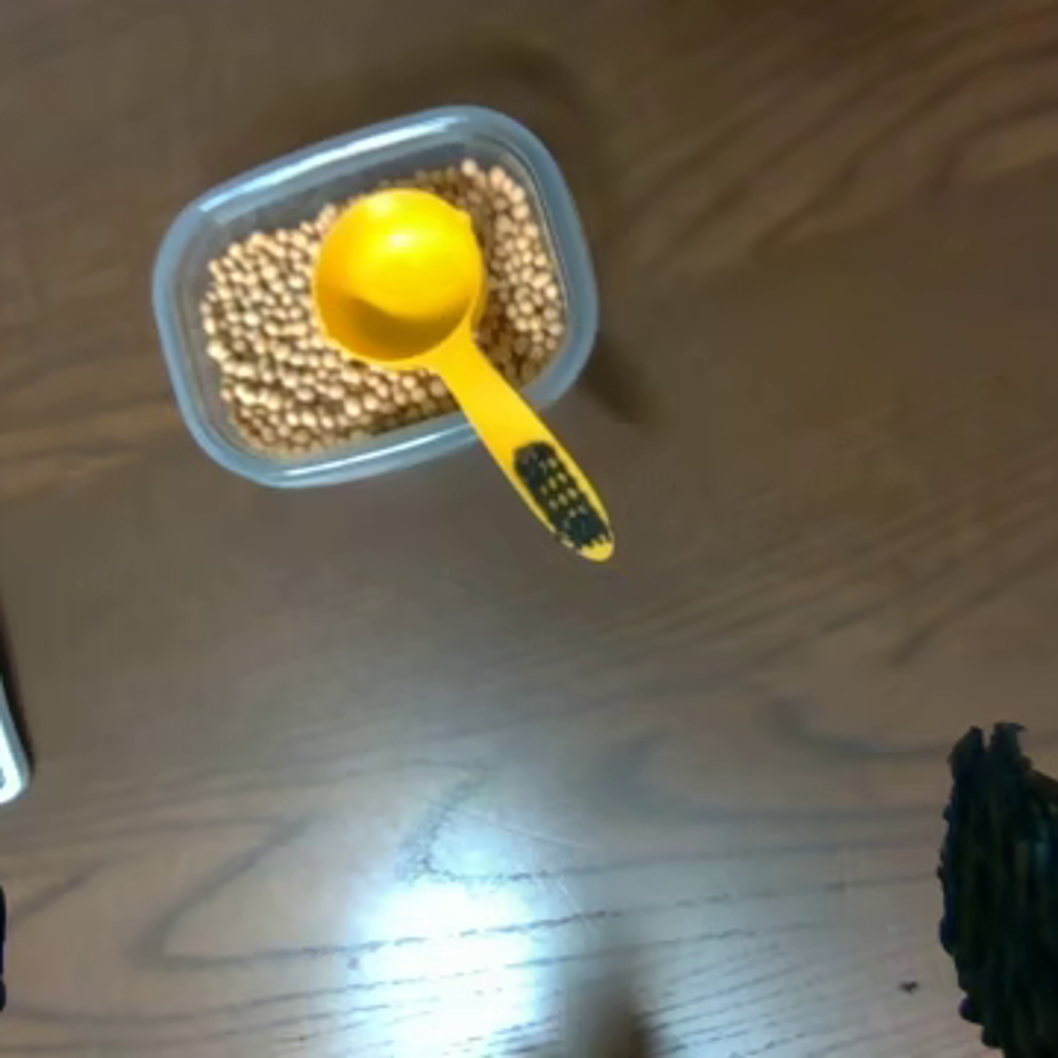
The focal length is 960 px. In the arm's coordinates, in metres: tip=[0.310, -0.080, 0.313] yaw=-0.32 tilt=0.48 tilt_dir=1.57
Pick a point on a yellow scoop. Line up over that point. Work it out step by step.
Yellow scoop: pixel (398, 289)
Spot straight below the gripper: (555, 624)
Gap right in the image ≈ -0.057 m
Gap up in the image ≈ 0.131 m
Image right, in the arm's axes = (cos(yaw), sin(yaw)) = (cos(-0.32), sin(-0.32)) = (0.949, -0.315)
Image up, in the arm's axes = (-sin(yaw), cos(yaw)) = (0.315, 0.949)
Move = gap right * image right + gap up * image up = -0.057 * (0.949, -0.315) + 0.131 * (0.315, 0.949) = (-0.013, 0.142) m
Goal = tip + move = (0.310, -0.080) + (-0.013, 0.142) = (0.297, 0.062) m
Distance to move = sqrt((-0.013)^2 + 0.142^2) = 0.143 m
Lined up before the move (within 0.02 m)? 0.143 >= 0.02, so no
